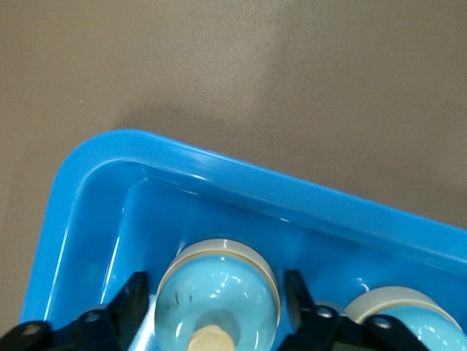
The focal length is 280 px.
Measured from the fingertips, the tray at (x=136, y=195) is 2.6in away.
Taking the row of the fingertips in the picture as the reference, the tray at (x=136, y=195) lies above it.
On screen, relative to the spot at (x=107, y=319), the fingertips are higher.
